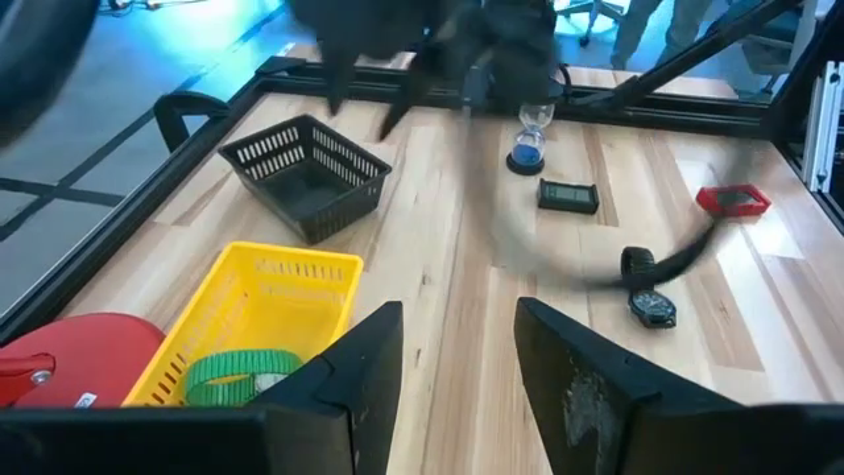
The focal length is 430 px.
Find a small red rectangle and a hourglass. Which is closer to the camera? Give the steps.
Small red rectangle: at (752, 203), depth ≈ 45.2 cm
Hourglass: at (525, 162), depth ≈ 50.5 cm
Comparison: 45.2 < 50.5
Closer: small red rectangle
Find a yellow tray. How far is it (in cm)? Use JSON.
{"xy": [271, 302], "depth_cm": 36.4}
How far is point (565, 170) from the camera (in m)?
0.514
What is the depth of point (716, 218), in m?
0.439
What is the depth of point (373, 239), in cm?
42.9
